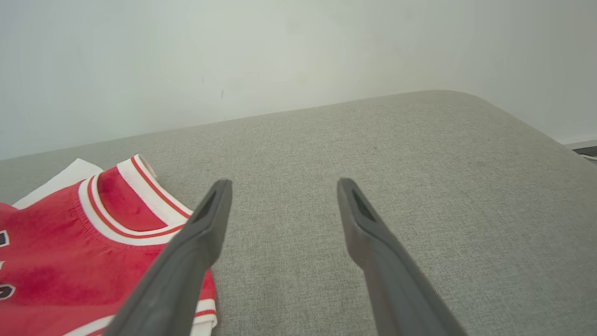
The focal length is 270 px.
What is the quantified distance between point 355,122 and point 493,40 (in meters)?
0.401

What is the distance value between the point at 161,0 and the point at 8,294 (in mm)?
475

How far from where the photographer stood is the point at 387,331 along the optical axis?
2.65 inches

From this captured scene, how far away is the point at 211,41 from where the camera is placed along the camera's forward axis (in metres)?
0.490

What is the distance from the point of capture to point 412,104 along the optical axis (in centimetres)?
38.6

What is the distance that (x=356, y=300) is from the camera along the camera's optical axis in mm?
170

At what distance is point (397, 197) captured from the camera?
23.0 centimetres

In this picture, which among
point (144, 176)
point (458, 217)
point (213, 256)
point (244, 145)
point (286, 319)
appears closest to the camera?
point (213, 256)

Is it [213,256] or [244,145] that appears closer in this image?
[213,256]

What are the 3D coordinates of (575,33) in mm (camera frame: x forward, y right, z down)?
(509, 568, -274)

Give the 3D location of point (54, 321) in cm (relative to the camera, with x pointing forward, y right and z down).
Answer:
(15.5, -14.9, 9.4)

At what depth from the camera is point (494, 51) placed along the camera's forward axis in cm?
52.3

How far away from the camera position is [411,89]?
56.3cm

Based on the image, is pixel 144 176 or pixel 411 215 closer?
pixel 411 215

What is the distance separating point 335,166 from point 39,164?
436 mm

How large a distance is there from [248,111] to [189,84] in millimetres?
130

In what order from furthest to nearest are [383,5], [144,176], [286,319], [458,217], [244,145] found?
[383,5] → [244,145] → [144,176] → [458,217] → [286,319]

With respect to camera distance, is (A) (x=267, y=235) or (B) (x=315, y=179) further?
(B) (x=315, y=179)

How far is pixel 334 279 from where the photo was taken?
0.592ft

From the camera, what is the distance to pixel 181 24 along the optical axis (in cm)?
46.9

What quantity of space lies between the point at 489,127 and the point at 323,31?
0.330 m

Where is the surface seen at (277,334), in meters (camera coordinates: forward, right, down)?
(0.160, -0.012, 0.099)

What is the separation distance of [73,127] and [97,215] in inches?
19.72
